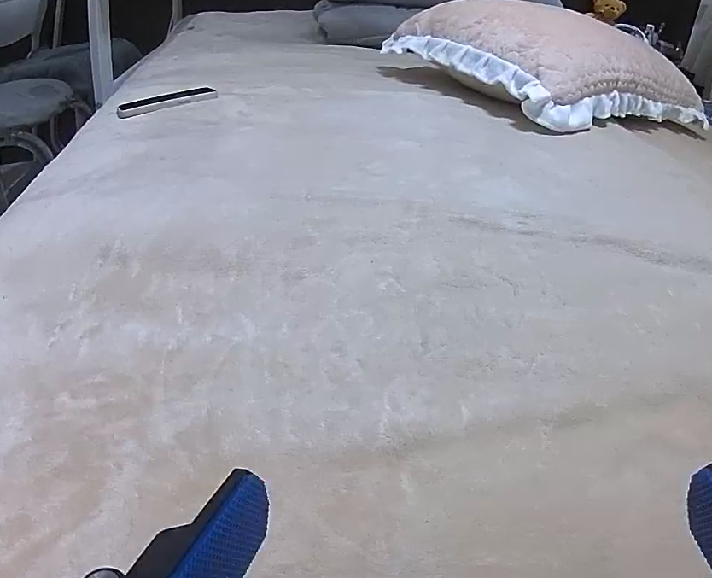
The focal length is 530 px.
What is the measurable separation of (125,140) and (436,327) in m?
0.457

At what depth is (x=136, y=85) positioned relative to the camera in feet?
2.718

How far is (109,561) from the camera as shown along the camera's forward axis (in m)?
0.183

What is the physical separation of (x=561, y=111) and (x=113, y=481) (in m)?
0.718

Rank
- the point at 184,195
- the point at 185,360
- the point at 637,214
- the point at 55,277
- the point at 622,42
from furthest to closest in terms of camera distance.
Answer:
the point at 622,42 > the point at 637,214 > the point at 184,195 > the point at 55,277 > the point at 185,360

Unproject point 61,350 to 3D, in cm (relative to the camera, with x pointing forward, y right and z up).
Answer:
(28.2, -18.0, -3.2)

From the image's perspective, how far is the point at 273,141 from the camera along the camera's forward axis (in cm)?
56.9

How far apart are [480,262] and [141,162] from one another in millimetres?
354

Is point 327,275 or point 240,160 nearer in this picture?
point 327,275

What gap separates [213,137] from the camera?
22.58 inches

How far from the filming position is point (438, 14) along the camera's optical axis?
87.2 centimetres

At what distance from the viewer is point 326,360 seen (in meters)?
0.298

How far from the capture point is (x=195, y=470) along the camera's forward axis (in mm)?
227

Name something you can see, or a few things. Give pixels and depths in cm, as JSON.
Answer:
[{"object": "white frill", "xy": [561, 113], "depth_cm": 69.7}, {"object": "slim dark bar", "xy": [167, 103], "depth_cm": 70.0}, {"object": "white table", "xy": [100, 30], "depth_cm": 87.8}, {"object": "beige bed cover", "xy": [393, 315], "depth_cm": 33.5}]

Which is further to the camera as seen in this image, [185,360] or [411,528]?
[185,360]

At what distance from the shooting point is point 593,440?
26.0 cm

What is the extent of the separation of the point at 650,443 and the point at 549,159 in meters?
0.437

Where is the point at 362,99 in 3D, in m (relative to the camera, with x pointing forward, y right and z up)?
(0.766, 0.000, 0.285)
